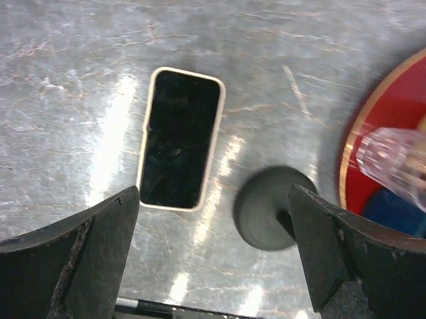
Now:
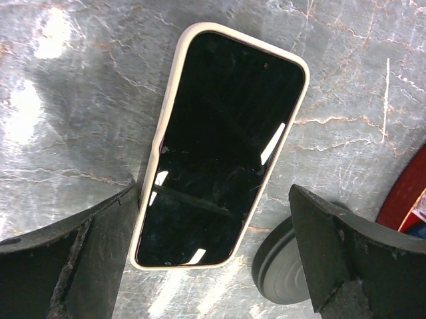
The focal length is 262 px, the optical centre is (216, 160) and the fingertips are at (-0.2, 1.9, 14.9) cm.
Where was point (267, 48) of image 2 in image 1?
[194, 75]
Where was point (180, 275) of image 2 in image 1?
[166, 214]
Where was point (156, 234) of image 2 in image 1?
[149, 181]
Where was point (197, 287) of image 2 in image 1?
[183, 226]
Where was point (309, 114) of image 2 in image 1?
[241, 105]
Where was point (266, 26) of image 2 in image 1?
[198, 63]
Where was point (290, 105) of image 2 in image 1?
[215, 103]
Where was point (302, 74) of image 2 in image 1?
[217, 84]
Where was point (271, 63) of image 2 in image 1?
[198, 81]
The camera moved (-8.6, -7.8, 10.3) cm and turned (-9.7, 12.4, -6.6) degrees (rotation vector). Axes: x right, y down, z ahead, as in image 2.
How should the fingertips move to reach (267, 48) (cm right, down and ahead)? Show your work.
Same point in image 1: (194, 75)
Lens distortion: small
Corrected for the turn = (194, 75) rotated by (9.7, -12.4, 6.6) degrees = (145, 12)
Parallax in x = 145 - 267 = -122 px
Pixels from centre = 145 - 216 = -71 px
Depth = (focal length * move right - pixels from centre * move ahead) / parallax = (262 * (-8.6) - (-71) * 10.3) / (-122) = (-2253.2 - (-731.3)) / (-122) = -1521.9 / (-122) = 12.5 cm
Right of the camera = (x - centre x) * depth / focal length = (267 - 216) * 12.5 / 262 = 2.4 cm
Down from the camera = (y - centre y) * depth / focal length = (48 - 160) * 12.5 / 262 = -5.3 cm
Offset = (right, down, depth) - fingertips = (2.4, -5.3, 12.5) - (-0.2, 1.9, 14.9) = (2.6, -7.2, -2.4) cm
Between the fingers? no
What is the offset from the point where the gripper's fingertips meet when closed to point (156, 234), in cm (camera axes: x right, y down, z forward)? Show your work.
Same point in image 1: (149, 181)
Lens distortion: small
Corrected for the turn = (149, 181) rotated by (9.7, -12.4, 6.6) degrees = (84, 124)
Parallax in y = 124 - 234 = -110 px
Pixels from centre = 124 - 160 = -36 px
Depth = (focal length * move down - pixels from centre * move ahead) / parallax = (262 * (-7.8) - (-36) * 10.3) / (-110) = (-2043.6 - (-370.8)) / (-110) = -1672.8 / (-110) = 15.2 cm
Right of the camera = (x - centre x) * depth / focal length = (156 - 216) * 15.2 / 262 = -3.5 cm
Down from the camera = (y - centre y) * depth / focal length = (234 - 160) * 15.2 / 262 = 4.3 cm
Offset = (right, down, depth) - fingertips = (-3.5, 4.3, 15.2) - (-0.2, 1.9, 14.9) = (-3.3, 2.4, 0.3) cm
Between the fingers? maybe
